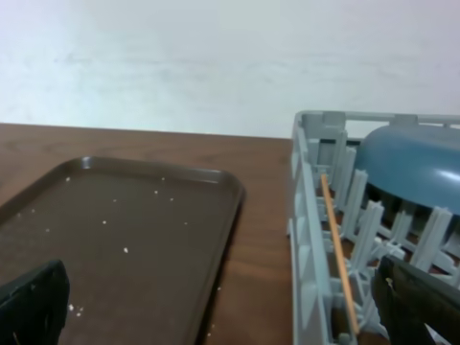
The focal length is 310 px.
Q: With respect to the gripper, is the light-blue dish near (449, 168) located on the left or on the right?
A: Right
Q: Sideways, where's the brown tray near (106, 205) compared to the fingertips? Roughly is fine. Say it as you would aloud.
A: Left fifteen centimetres
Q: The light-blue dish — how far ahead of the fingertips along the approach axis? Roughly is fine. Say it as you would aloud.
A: Eighteen centimetres
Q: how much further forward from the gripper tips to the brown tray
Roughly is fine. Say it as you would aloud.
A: Twenty-nine centimetres
